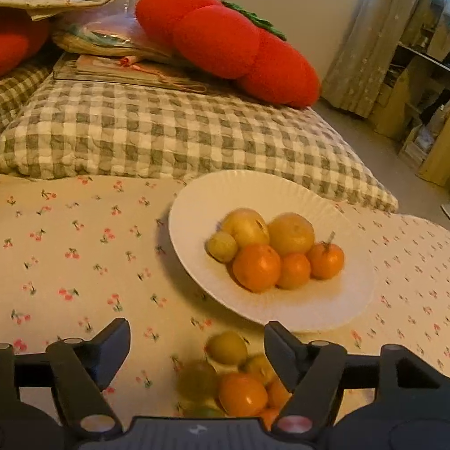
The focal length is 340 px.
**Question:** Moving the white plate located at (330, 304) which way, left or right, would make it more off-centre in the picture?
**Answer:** right

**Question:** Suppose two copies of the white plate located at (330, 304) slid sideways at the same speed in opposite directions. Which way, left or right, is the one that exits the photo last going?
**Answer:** left

